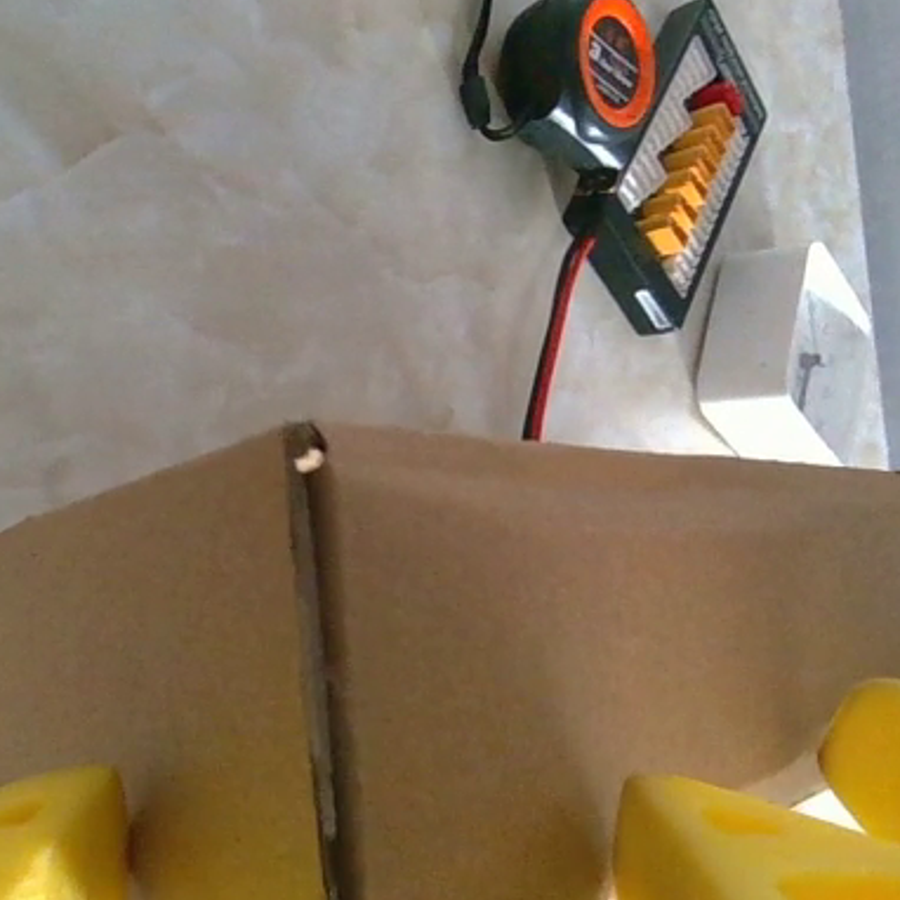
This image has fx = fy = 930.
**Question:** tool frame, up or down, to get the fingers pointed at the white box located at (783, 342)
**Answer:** Down.

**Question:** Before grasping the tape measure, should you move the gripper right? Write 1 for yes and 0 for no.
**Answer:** 1

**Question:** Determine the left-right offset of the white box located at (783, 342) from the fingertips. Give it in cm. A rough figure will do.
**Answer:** Right: 18 centimeters.

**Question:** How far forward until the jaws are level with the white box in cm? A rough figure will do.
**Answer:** ~31 centimeters.

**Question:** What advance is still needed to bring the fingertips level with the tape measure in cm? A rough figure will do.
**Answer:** ~27 centimeters.

